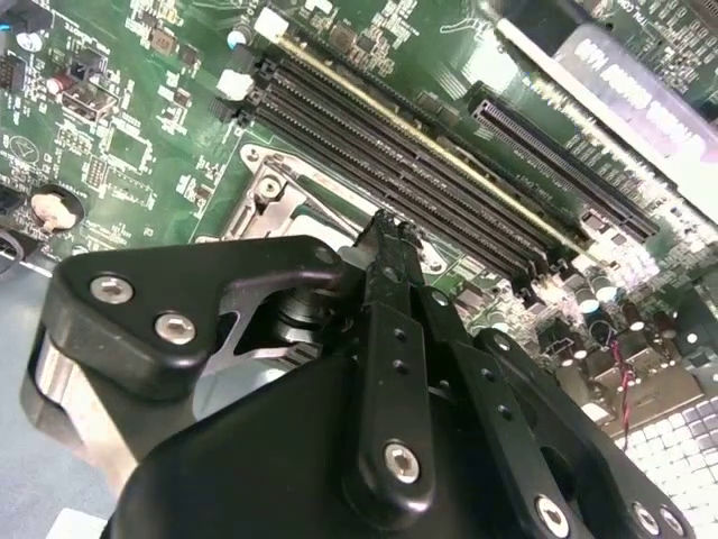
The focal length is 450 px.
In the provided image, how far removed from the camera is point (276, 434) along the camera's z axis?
0.065m

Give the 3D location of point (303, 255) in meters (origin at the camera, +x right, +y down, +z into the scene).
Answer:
(-0.013, -0.003, 0.106)

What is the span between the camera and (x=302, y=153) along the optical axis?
0.177m

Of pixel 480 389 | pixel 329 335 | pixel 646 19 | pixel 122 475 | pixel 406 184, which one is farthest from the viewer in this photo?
pixel 406 184

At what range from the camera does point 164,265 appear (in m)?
0.080

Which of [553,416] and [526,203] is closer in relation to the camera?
[553,416]

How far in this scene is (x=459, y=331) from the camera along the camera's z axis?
112mm

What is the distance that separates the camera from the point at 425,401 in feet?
0.252

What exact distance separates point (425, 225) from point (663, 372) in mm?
134

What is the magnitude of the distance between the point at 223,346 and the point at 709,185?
10.9 cm

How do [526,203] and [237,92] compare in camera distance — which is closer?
[237,92]

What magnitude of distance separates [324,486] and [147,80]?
0.163m

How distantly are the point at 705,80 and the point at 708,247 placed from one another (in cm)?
7.4

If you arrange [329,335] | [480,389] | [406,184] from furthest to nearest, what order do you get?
[406,184] > [329,335] > [480,389]

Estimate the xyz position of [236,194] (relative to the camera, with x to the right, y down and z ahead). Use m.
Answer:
(-0.052, -0.031, 0.193)

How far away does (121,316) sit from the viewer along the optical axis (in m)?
0.067

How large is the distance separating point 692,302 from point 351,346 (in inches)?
7.25

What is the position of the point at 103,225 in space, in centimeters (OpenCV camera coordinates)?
(-12.2, -2.0, 21.2)

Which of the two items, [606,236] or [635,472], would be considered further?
[606,236]

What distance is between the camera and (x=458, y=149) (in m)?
0.165

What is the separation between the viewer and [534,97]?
0.154m

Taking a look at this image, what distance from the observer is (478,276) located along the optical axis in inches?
8.13

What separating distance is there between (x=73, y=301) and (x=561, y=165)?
0.501 ft
